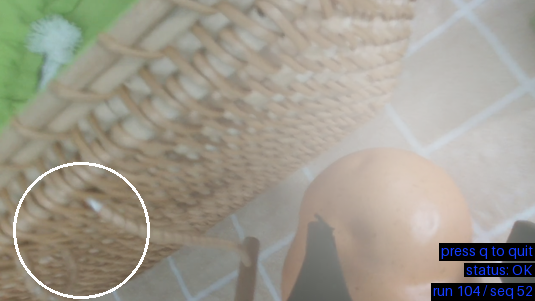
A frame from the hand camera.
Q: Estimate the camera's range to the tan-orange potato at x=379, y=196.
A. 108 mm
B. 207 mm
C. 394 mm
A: A
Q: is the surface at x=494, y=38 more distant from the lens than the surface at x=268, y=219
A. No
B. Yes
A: A
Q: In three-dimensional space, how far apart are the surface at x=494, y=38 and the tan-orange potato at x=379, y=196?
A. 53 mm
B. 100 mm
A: B
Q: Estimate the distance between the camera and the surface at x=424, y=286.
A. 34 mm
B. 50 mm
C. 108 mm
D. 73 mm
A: C
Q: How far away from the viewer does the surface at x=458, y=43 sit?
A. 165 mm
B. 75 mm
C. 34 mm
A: A
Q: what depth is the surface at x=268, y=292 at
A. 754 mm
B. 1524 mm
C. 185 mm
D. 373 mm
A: C
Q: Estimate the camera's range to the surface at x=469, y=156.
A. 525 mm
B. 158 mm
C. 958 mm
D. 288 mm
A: B
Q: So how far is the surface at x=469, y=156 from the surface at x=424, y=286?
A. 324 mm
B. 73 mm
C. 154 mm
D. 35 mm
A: B
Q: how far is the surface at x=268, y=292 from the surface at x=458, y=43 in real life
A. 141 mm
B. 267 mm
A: A
